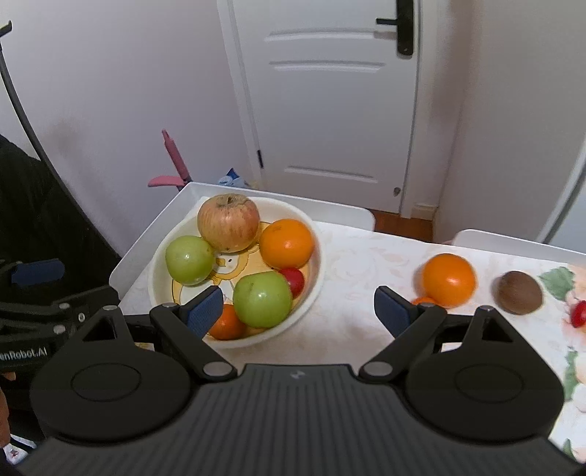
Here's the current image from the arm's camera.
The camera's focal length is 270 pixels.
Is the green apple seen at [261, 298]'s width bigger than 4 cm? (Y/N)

Y

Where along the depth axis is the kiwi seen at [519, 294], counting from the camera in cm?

~21.0 cm

